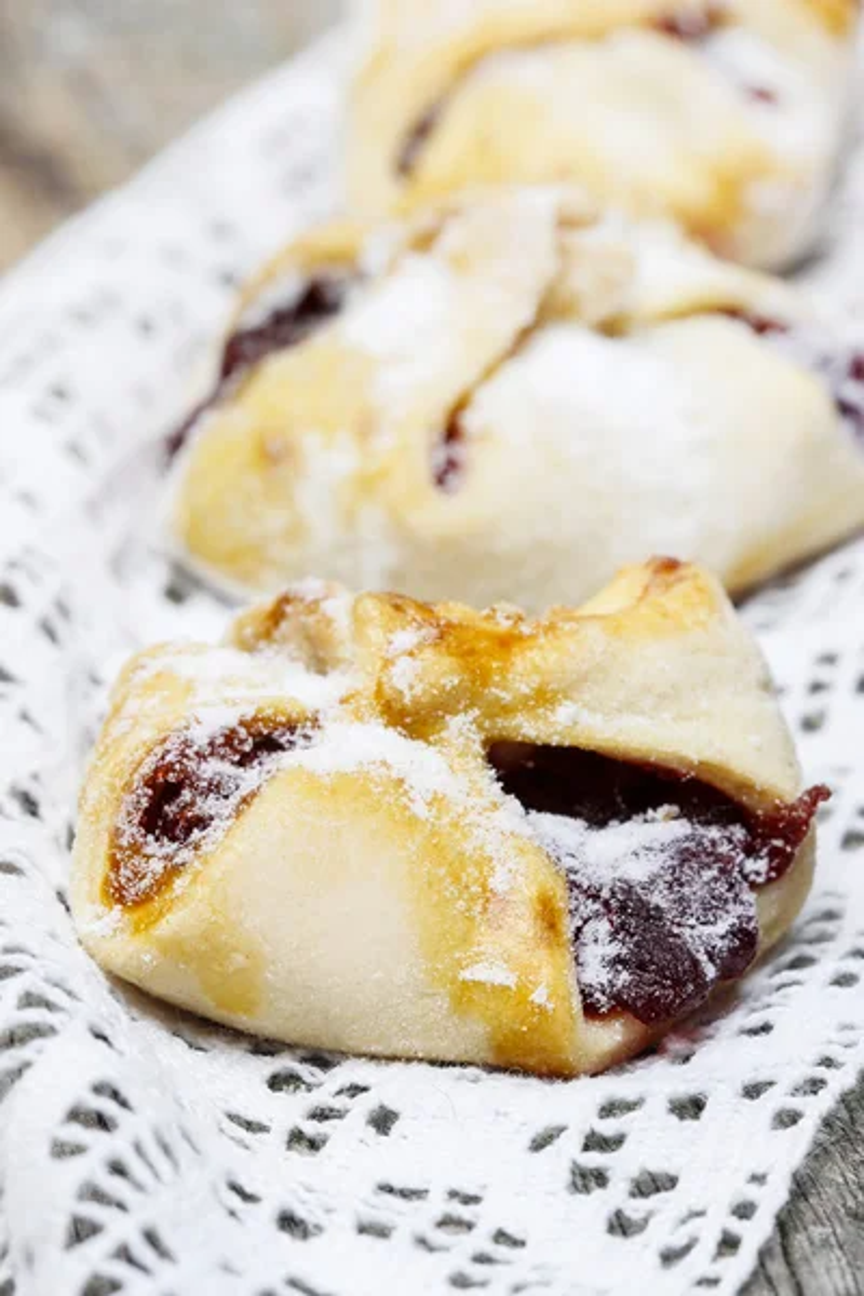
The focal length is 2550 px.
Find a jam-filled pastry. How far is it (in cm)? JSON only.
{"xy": [450, 819], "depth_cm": 26.9}
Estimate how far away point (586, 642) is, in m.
0.278
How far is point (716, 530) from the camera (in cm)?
35.4
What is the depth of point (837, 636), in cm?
33.9
